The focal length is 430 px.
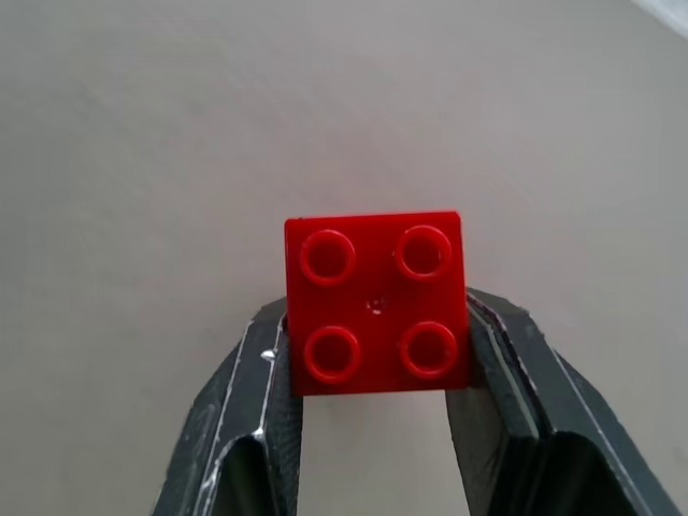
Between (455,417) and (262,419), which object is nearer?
(262,419)

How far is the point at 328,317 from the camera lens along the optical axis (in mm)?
75

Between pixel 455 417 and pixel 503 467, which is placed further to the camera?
pixel 455 417

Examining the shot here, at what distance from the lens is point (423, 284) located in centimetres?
7.5

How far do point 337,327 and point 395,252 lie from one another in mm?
17

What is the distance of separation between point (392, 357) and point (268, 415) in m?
0.025

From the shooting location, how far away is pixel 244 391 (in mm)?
64

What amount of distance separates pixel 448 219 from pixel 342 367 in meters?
0.033

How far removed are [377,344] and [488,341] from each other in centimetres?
1.9

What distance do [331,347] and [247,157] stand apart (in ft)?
0.265

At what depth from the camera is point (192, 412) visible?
0.206ft

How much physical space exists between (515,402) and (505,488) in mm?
13

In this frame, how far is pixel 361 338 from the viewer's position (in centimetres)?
7.5

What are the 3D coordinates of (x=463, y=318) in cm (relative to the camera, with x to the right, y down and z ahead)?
(2.2, 1.1, 7.5)

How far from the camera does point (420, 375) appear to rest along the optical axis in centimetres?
7.3

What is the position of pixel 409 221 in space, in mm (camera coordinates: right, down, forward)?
(13, -6, 77)

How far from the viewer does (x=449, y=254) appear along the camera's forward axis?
0.074m

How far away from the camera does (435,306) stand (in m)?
0.075

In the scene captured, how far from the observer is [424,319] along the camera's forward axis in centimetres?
7.5

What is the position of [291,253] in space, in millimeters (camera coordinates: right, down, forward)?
(-8, -1, 78)
